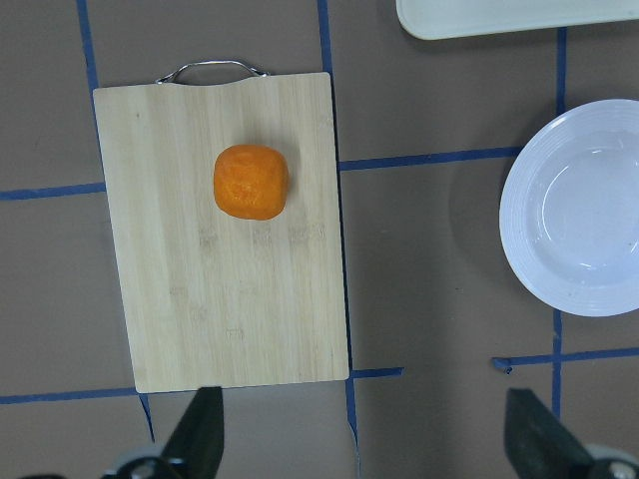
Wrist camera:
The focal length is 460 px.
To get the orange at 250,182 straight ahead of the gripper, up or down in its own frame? It's up in the gripper's frame.
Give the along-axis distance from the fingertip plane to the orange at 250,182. Still 10.5 inches.
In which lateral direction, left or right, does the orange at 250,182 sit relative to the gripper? Confirmed: left.
